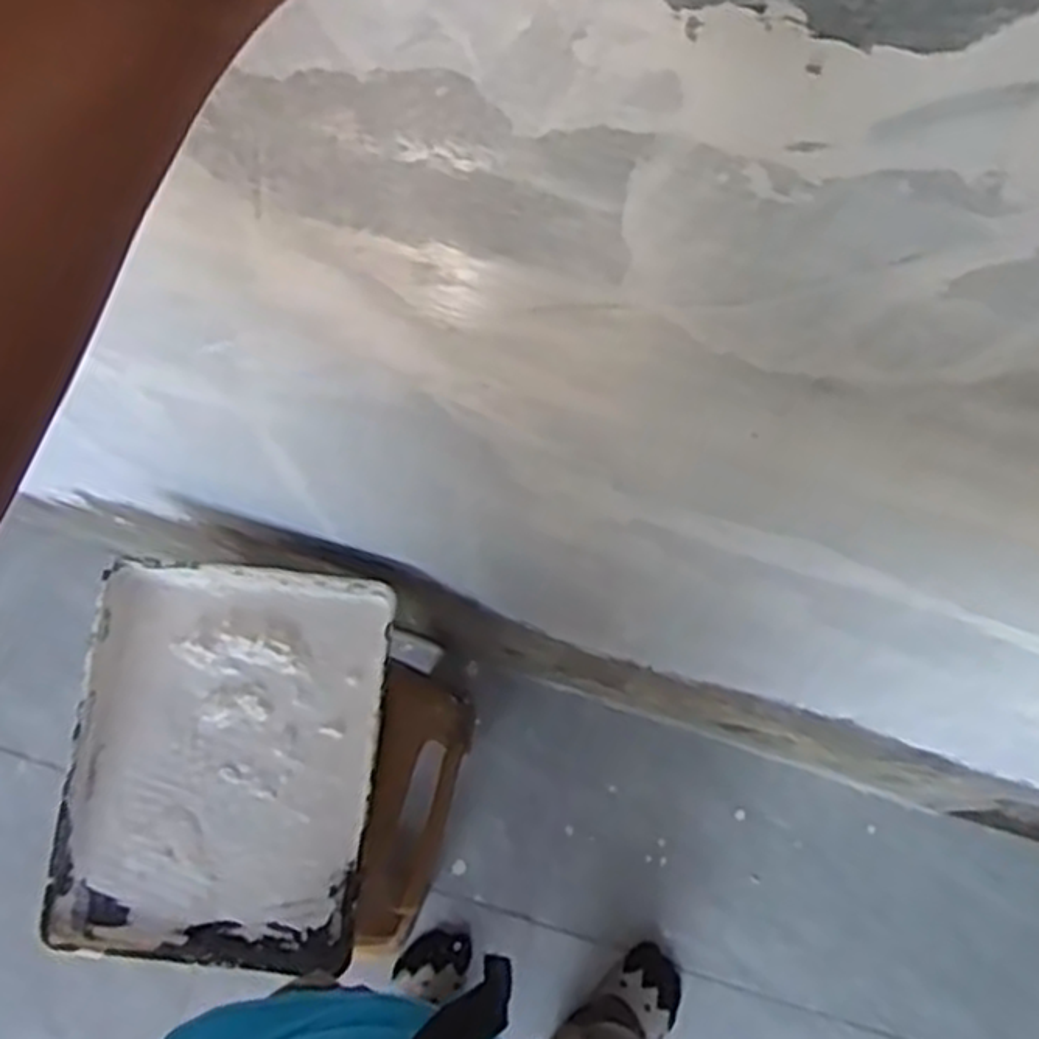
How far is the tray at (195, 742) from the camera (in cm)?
102.9
